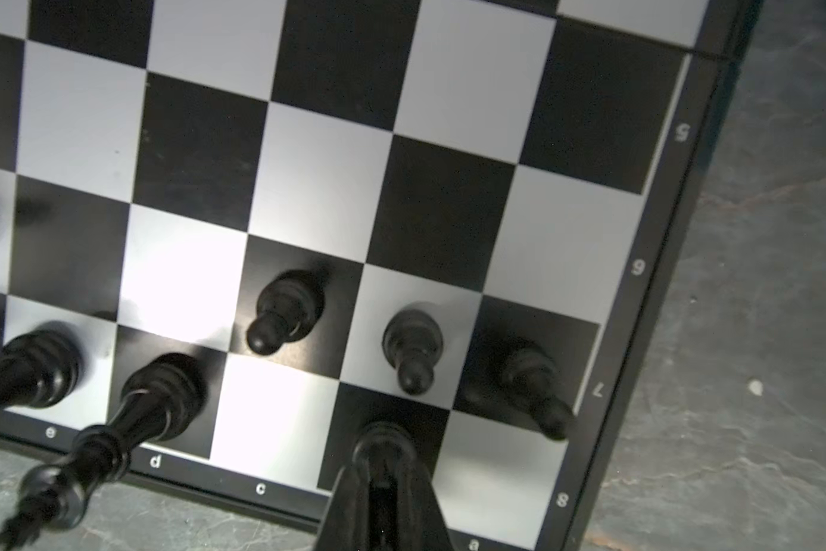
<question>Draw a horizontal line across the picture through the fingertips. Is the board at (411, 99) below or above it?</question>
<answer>above</answer>
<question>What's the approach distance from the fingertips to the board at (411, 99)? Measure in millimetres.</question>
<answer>41</answer>
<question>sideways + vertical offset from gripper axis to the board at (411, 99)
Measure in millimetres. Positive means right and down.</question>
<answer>[9, -75]</answer>
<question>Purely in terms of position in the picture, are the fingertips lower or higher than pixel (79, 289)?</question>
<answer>lower</answer>
